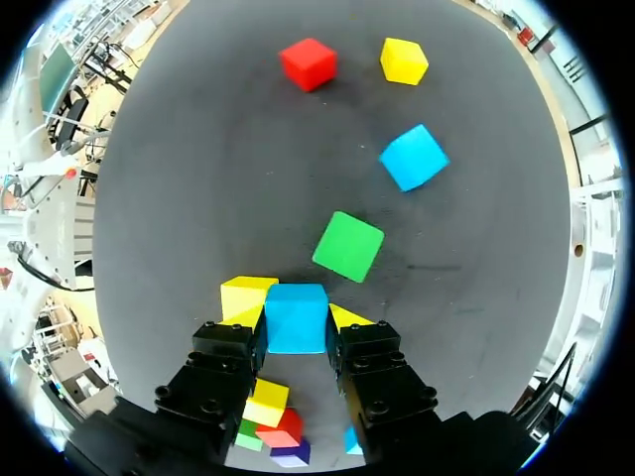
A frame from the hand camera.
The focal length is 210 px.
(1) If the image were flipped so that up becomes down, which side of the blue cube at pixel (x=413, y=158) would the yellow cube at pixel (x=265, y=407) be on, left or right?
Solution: Left
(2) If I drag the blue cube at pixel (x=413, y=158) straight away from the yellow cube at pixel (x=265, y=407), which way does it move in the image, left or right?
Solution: Right
